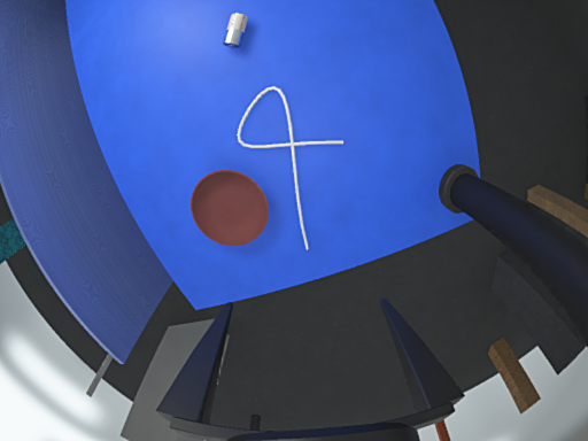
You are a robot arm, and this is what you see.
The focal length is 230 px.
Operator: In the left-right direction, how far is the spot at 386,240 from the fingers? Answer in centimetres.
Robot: 16.2 cm to the right.
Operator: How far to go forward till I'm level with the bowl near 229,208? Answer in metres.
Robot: About 0.245 m.
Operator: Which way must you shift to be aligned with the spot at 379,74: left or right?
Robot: Right.
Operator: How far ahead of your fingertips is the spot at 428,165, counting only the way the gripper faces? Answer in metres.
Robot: About 0.245 m.
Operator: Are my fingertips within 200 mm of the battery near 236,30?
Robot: No.
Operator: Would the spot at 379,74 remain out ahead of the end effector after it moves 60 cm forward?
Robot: No.
